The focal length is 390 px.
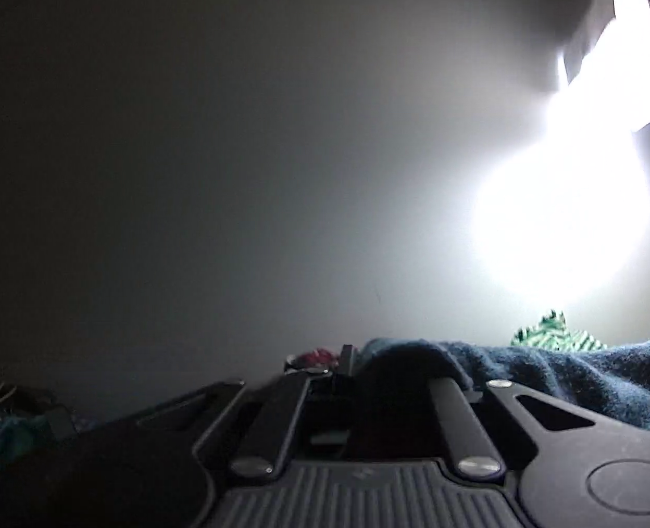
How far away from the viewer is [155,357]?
0.80 meters

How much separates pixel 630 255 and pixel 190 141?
3.350 ft

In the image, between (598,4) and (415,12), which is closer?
(598,4)

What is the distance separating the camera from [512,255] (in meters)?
0.73

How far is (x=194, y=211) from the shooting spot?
2.424 ft

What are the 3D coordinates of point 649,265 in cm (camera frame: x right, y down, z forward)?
(80.4, 0.7, 71.9)

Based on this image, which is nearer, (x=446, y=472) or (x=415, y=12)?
(x=446, y=472)

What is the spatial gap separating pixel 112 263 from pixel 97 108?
1.098 feet

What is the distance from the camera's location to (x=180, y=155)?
717 mm

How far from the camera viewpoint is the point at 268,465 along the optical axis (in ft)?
0.21

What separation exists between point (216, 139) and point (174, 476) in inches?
28.86

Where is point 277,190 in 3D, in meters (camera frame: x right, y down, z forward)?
(-0.092, -0.139, 0.727)

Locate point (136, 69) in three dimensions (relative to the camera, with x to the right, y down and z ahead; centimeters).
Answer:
(-39.2, -38.6, 64.8)

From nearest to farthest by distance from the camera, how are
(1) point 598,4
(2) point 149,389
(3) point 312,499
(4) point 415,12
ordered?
1. (3) point 312,499
2. (1) point 598,4
3. (4) point 415,12
4. (2) point 149,389

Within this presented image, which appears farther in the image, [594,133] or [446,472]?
[594,133]

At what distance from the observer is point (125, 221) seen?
2.445 feet

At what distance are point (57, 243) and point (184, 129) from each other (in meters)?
0.42

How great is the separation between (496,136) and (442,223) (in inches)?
8.27

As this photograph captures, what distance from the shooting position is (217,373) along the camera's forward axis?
0.80 m

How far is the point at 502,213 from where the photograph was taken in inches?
28.26

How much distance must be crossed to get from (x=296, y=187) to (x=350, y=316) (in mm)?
273

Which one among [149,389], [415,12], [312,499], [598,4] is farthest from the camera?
[149,389]

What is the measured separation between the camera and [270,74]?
2.218ft
